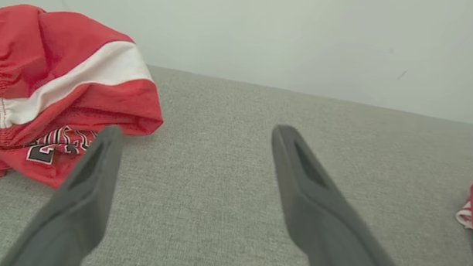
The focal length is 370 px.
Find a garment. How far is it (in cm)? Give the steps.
Pixel: (28, 75)
Endpoints: (22, 172), (43, 11)
Size in pixels = √((43 − 22)² + (172 − 11)²) = 162 px
Real size ≈ 11.8 cm
Distance from the camera = focal length × real size / size in pixels = 370 × 11.8 / 162 = 27.0 cm
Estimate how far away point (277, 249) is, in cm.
24.1
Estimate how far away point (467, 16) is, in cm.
56.2
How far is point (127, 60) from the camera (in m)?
0.29
